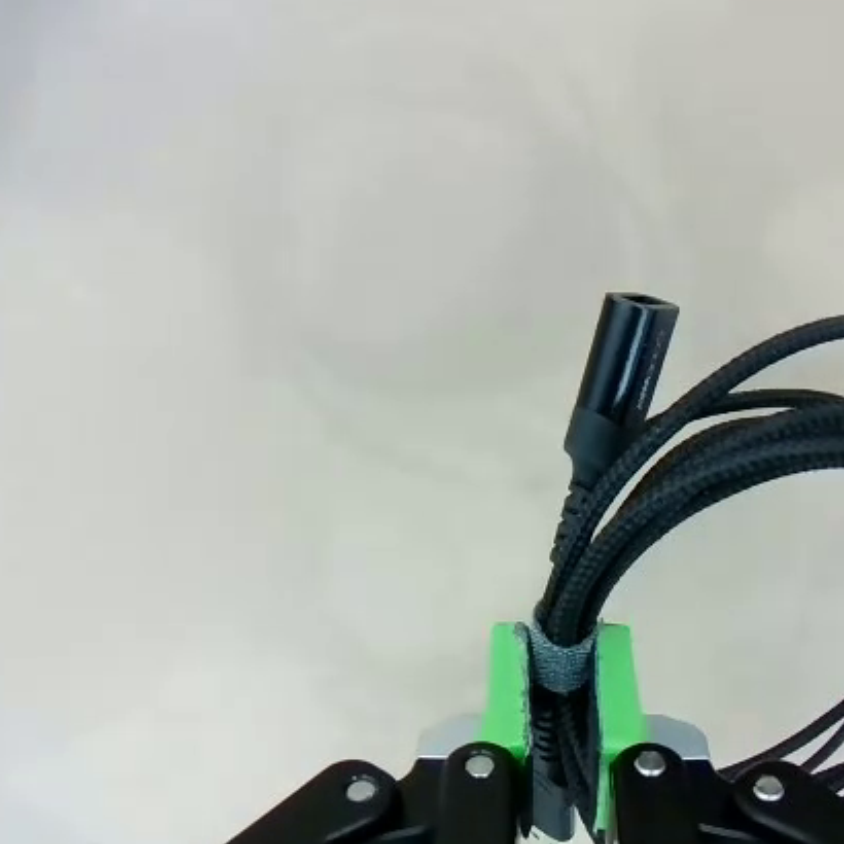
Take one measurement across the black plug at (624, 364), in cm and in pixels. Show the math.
Real span ≈ 3.4 cm
Endpoints: (590, 487), (644, 297)
Apparent span = √((644 - 590)² + (487 - 297)²) = 198 px
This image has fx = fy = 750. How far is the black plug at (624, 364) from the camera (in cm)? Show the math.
Distance = focal length × real span / apparent span = 750 × 3.4 / 198 = 12.9 cm
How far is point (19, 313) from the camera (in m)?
0.24
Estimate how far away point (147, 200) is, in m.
0.23
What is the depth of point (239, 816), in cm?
33.2
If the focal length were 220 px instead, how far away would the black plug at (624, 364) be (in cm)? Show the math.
Distance = focal length × real span / apparent span = 220 × 3.4 / 198 = 3.8 cm
